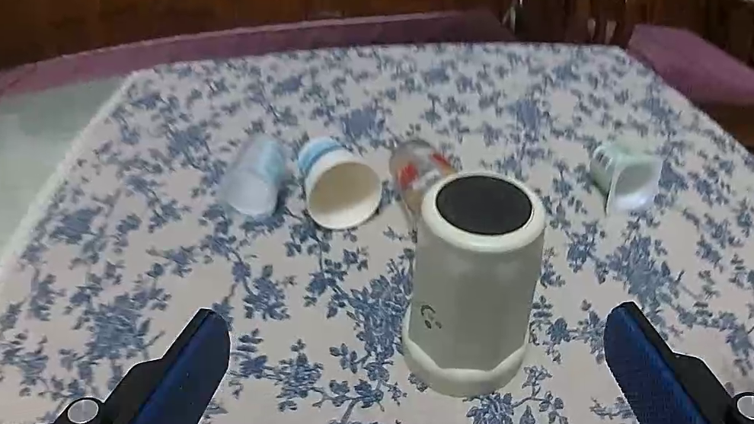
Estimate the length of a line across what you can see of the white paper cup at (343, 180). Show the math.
True size ≈ 6.7 cm
Edges: (304, 189), (376, 173)
Size in the image = √((376 − 304)² + (189 − 173)²) = 74 px
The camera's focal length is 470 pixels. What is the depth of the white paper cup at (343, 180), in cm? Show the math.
Distance = focal length × true size ÷ size in the image = 470 × 6.7 ÷ 74 = 42.6 cm
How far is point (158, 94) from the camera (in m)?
0.679
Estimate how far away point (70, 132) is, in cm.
59.4
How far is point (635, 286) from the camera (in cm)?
37.7
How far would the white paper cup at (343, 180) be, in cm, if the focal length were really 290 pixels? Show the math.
Distance = focal length × true size ÷ size in the image = 290 × 6.7 ÷ 74 = 26.3 cm
